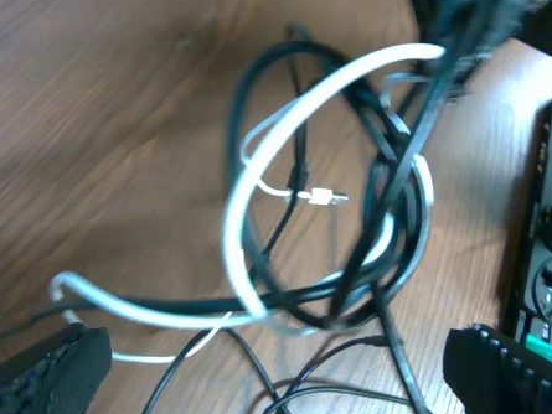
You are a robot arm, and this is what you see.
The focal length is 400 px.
Q1. How far away from the viewer does the spot at pixel column 525, row 203 sit? Use a full sentence.
A1. Measured from the camera, the spot at pixel column 525, row 203 is 45.3 centimeters away.

Q2. How far away from the viewer does the spot at pixel column 450, row 53 sit? Use a full sentence.
A2. Measured from the camera, the spot at pixel column 450, row 53 is 10.0 centimeters away.

Q3. How far away from the viewer does the spot at pixel column 305, row 21 sit? Use a full sentence.
A3. Measured from the camera, the spot at pixel column 305, row 21 is 50.6 centimeters away.

Q4. How far away from the viewer does the spot at pixel column 459, row 213 sit? Use a full sentence.
A4. Measured from the camera, the spot at pixel column 459, row 213 is 43.2 centimeters away.

